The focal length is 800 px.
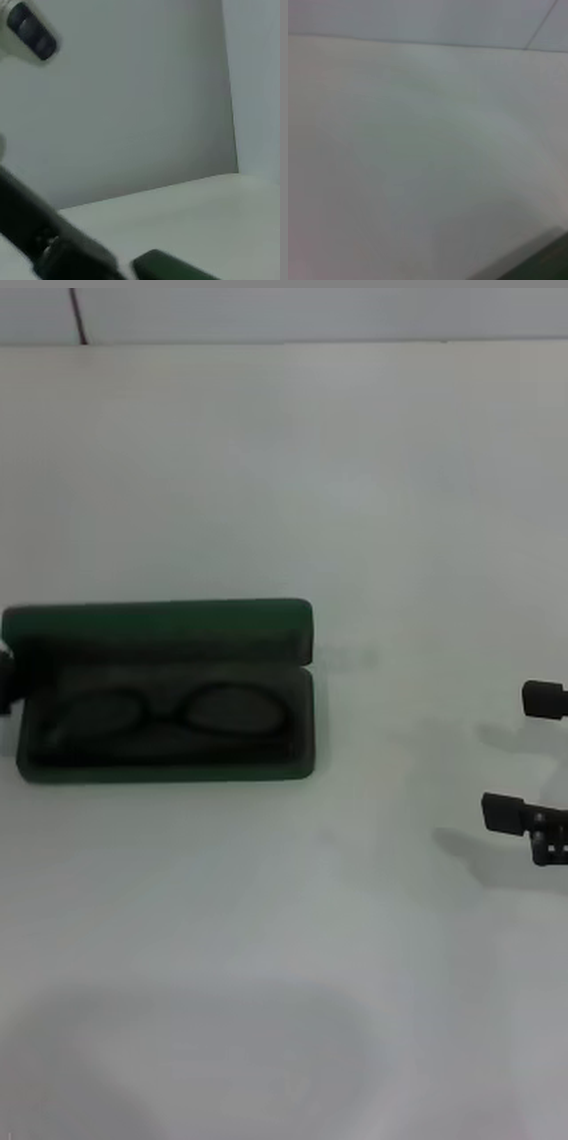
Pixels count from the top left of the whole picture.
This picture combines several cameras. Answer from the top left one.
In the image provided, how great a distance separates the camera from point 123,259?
26.18 inches

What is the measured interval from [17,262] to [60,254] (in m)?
0.304

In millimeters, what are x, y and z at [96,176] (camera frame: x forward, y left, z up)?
(886, 48, -40)

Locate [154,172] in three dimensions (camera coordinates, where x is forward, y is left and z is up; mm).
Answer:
(917, -16, -37)

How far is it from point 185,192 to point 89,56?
179 millimetres

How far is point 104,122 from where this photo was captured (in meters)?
0.877

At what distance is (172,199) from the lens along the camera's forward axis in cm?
85.5

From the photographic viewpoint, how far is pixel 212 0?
895 mm

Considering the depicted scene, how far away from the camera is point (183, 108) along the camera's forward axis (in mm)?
915

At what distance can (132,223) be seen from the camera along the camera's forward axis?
30.71 inches

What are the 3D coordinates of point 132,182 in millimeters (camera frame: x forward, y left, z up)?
(907, 8, -47)

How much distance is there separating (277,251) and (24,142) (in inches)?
12.20

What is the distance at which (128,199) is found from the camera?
34.49 inches

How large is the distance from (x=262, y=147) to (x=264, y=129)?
0.024 metres

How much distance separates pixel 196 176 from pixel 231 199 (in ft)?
0.390

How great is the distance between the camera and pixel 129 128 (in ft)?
2.929

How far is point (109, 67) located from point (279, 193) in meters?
0.222

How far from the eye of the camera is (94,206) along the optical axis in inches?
34.27
